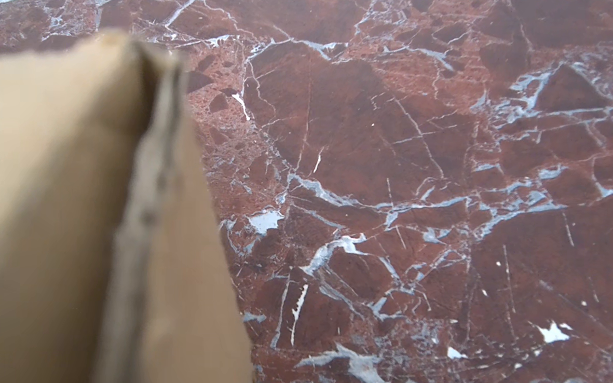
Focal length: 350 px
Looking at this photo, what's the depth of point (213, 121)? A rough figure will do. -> about 26 centimetres
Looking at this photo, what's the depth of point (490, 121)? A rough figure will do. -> about 26 centimetres
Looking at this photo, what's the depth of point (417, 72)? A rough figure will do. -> about 28 centimetres
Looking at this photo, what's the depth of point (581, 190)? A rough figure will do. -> about 24 centimetres
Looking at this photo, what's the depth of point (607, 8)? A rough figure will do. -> about 32 centimetres
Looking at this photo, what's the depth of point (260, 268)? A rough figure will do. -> about 21 centimetres
